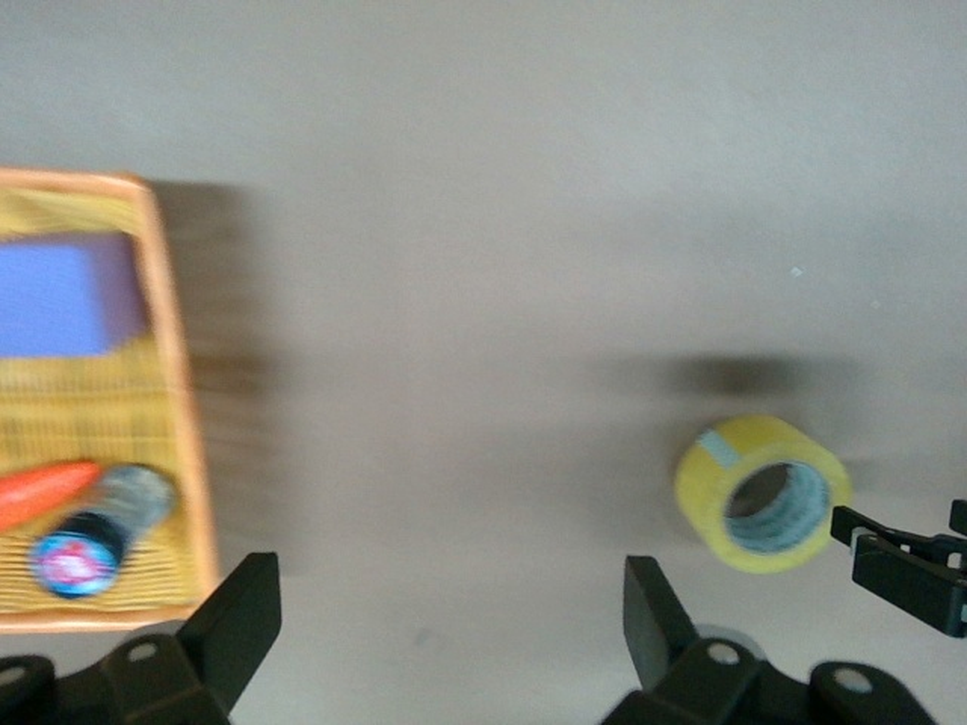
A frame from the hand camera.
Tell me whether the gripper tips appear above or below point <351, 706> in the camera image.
above
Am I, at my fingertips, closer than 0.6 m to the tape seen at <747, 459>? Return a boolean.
true
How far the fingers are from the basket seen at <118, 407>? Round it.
33 cm
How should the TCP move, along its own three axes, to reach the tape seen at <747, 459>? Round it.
19 cm to the right, 2 cm down and 24 cm forward
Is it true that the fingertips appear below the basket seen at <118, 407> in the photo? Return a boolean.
true
